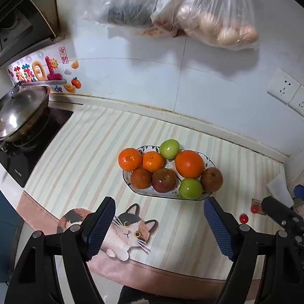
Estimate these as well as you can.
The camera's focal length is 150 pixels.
[INFO] the surface at 167,122 to the surface at 123,152 depth separation: 17 centimeters
[INFO] measured depth of the striped mat seen at 87,150: 47 centimeters
[INFO] 3D distance between the striped mat seen at 87,150 and the surface at 199,251: 47 centimeters
[INFO] measured distance the surface at 123,152 to the surface at 185,163: 17 centimeters
[INFO] estimated 3D distance, the surface at 245,122 to the surface at 212,162: 19 centimeters
[INFO] distance camera to the surface at 245,122: 42 centimeters
[INFO] deeper object, the surface at 199,251 vs the surface at 100,180: the surface at 100,180
